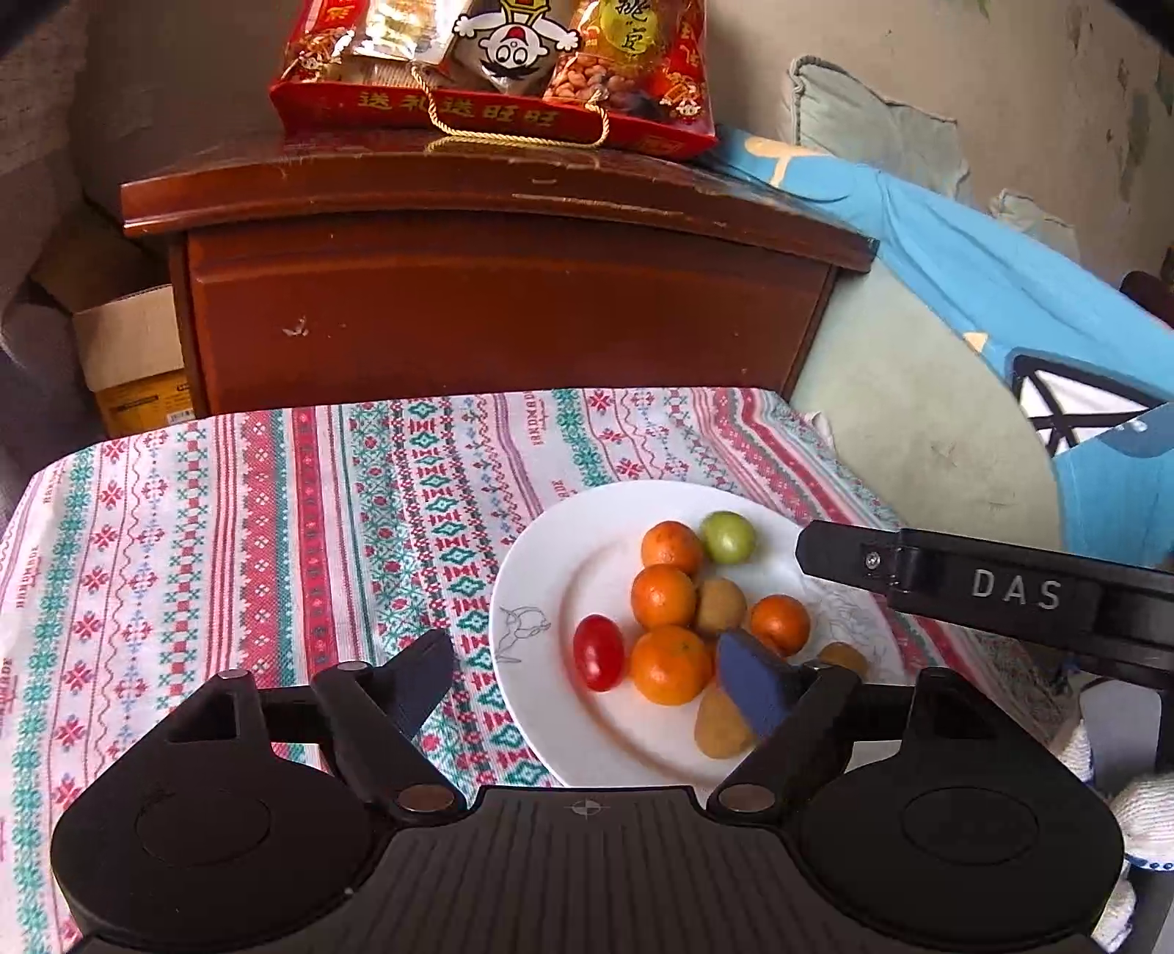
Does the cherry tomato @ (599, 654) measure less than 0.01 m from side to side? nope
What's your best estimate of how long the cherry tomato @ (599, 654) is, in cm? 3.2
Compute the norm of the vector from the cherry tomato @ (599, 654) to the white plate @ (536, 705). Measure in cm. 3.3
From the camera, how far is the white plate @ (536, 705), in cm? 19.5
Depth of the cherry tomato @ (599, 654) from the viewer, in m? 0.211
